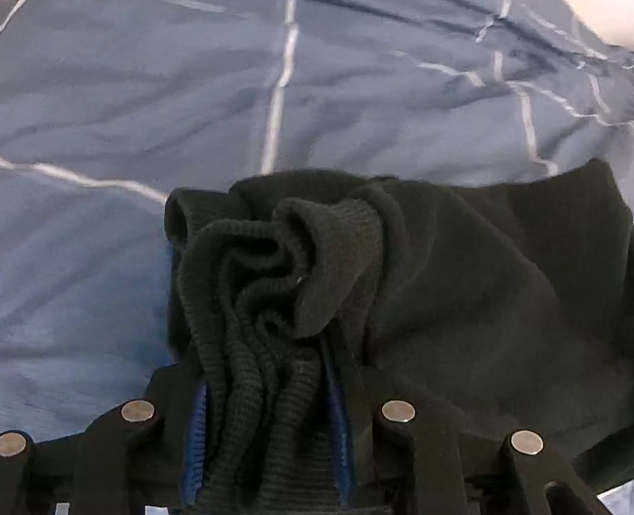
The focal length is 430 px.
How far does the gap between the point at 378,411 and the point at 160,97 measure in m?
0.352

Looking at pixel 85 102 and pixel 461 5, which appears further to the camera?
pixel 461 5

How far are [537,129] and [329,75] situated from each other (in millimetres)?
286

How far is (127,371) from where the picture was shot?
0.790 feet

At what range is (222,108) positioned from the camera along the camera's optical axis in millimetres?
363

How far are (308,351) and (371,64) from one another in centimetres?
44.5

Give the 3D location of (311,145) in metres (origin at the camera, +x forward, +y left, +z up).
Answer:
(0.371, 0.004, 0.098)

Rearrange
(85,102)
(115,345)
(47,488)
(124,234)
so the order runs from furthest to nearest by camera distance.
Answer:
(85,102)
(124,234)
(115,345)
(47,488)

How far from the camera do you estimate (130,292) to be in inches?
10.38

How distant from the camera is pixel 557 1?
67.8 cm

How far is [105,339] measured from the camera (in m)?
0.245

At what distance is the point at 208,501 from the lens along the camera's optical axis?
0.261ft

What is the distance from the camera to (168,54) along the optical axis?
373 mm

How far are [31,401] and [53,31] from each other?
0.368 m

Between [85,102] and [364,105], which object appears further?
[364,105]

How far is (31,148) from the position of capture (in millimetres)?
284

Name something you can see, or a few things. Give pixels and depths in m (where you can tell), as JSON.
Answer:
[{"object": "blue checked duvet", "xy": [61, 131], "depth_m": 0.300}, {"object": "dark green-black pants", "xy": [447, 306]}]

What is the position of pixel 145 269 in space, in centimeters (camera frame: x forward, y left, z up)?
(27.5, 11.5, -0.9)
